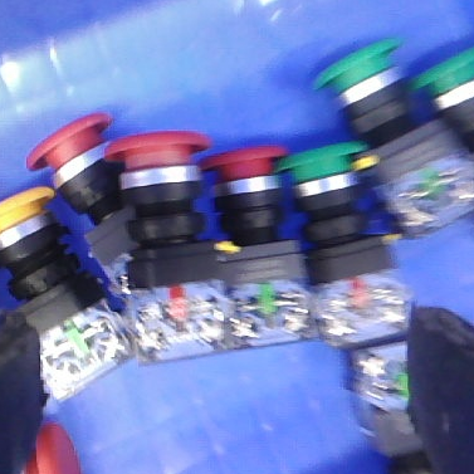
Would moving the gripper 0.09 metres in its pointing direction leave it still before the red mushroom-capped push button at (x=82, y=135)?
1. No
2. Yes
2
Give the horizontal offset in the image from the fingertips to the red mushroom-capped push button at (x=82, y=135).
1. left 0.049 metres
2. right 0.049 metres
1
